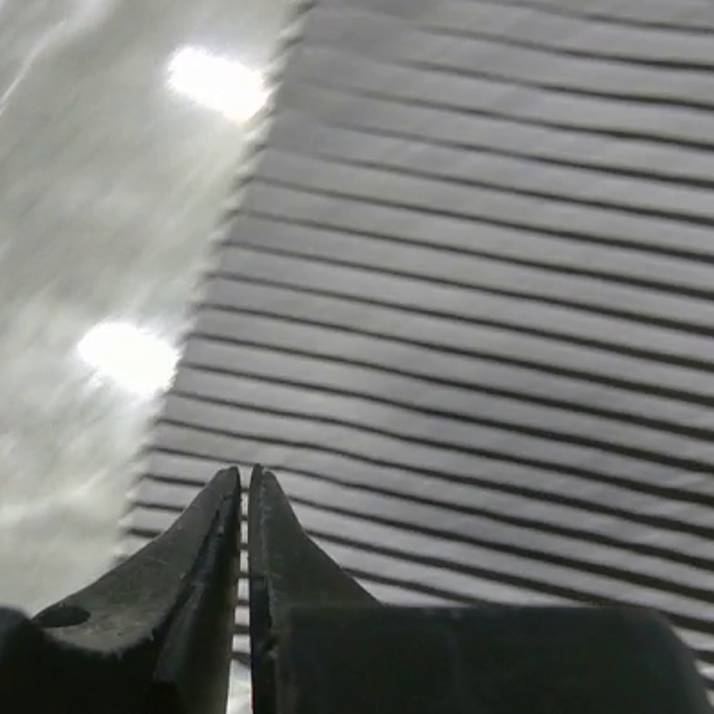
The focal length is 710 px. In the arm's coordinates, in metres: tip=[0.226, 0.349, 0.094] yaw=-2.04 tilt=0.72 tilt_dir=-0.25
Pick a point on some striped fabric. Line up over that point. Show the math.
Striped fabric: at (514, 328)
Where the gripper would land: (302, 417)
Error right in the image ≈ 0.062 m
Error up in the image ≈ 0.029 m
Image right, in the arm's axes = (cos(yaw), sin(yaw)) = (cos(-2.04), sin(-2.04)) = (-0.452, -0.892)
Image up, in the arm's axes = (-sin(yaw), cos(yaw)) = (0.892, -0.452)
Move = error right × image right + error up × image up = 0.062 × (-0.452, -0.892) + 0.029 × (0.892, -0.452) = (-0.002, -0.068) m
Goal = tip + move = (0.226, 0.349) + (-0.002, -0.068) = (0.224, 0.281) m
Distance to move = √((-0.002)² + (-0.068)²) = 0.068 m
Lined up already (within 0.02 m)? 0.068 ≥ 0.02, so no
